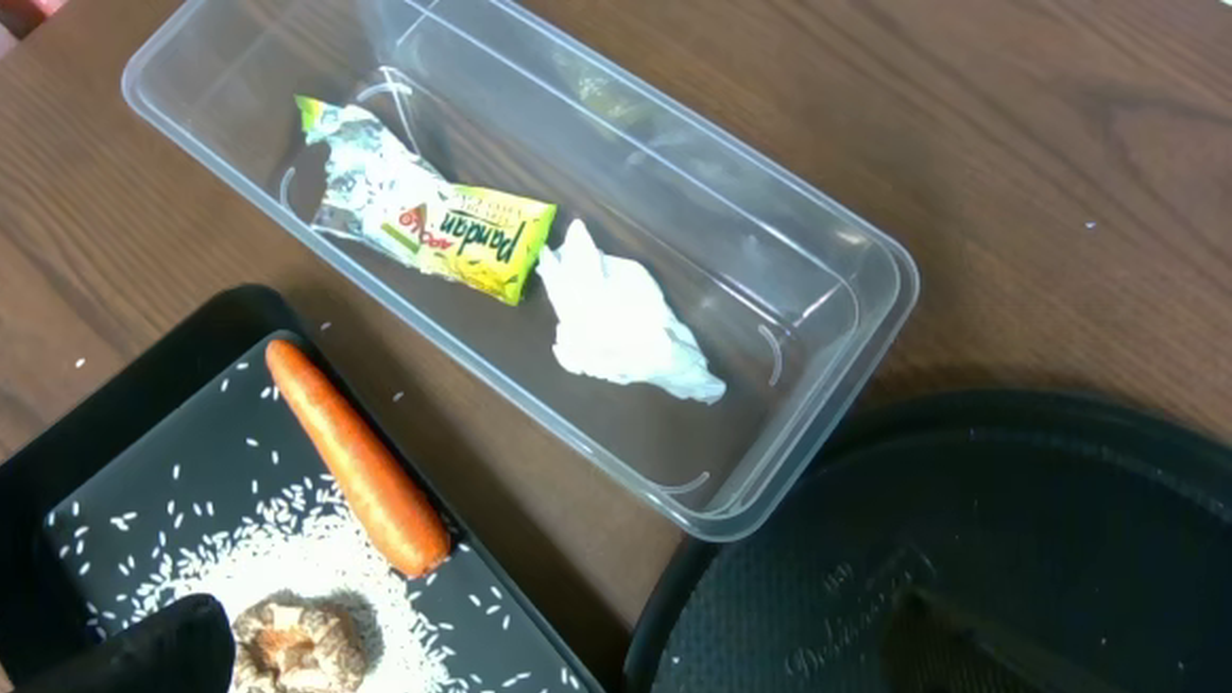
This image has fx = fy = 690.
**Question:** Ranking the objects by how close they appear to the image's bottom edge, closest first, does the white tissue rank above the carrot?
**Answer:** no

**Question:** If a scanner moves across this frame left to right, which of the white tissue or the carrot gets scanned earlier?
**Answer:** the carrot

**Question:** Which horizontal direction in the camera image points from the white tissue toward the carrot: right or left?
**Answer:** left

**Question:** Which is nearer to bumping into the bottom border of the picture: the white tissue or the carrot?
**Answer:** the carrot

